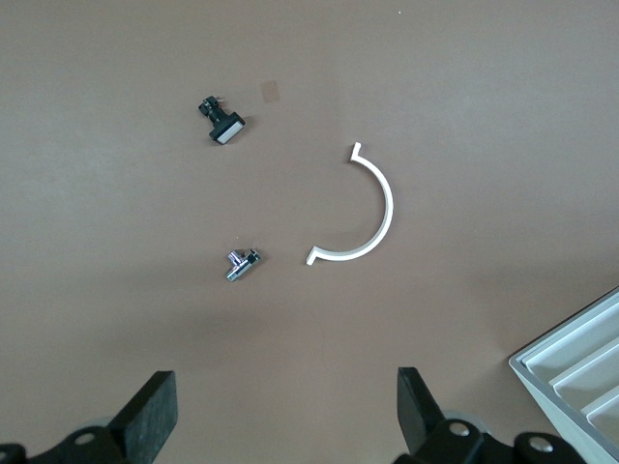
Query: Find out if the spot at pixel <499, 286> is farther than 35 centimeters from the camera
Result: yes
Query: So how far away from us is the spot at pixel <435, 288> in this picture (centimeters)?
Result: 58.9 centimeters
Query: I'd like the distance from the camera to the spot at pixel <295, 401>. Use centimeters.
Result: 62.3 centimeters
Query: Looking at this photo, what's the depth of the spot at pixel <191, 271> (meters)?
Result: 0.592 meters
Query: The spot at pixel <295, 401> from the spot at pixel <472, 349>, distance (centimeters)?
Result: 30.3 centimeters
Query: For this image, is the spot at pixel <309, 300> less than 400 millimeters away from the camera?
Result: no
